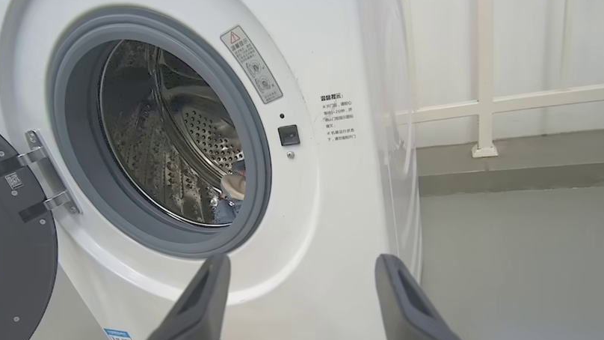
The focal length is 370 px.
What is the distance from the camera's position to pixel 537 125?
1.156m

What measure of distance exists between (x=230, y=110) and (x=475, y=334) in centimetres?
57.8

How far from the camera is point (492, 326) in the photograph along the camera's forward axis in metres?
0.645

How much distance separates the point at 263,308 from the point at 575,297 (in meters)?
0.587

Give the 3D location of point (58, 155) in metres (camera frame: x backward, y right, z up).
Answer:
(-0.535, -0.363, 0.022)

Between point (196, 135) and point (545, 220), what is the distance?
2.809 feet

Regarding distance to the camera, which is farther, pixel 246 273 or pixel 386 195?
pixel 246 273

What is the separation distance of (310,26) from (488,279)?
0.673 m

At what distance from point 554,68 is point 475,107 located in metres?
0.217

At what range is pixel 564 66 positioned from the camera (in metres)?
1.003

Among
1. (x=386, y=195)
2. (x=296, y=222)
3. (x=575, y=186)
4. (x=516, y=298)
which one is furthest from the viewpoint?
(x=575, y=186)

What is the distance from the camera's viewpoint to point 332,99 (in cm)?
35.9

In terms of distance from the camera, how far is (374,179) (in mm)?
378

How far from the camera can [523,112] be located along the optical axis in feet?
3.773

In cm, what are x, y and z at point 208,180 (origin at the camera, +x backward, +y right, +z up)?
(-74.1, -18.8, -2.4)

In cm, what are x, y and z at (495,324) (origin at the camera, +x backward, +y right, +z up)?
(-64.7, 35.5, -28.2)

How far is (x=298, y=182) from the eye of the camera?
1.404ft

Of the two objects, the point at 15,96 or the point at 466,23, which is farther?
the point at 466,23

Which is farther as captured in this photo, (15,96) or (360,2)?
(15,96)

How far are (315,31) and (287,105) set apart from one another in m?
0.084

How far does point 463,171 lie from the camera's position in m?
1.070

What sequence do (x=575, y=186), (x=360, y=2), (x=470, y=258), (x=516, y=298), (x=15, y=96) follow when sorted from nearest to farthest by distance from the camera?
(x=360, y=2) → (x=15, y=96) → (x=516, y=298) → (x=470, y=258) → (x=575, y=186)

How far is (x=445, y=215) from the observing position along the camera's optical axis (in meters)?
1.020
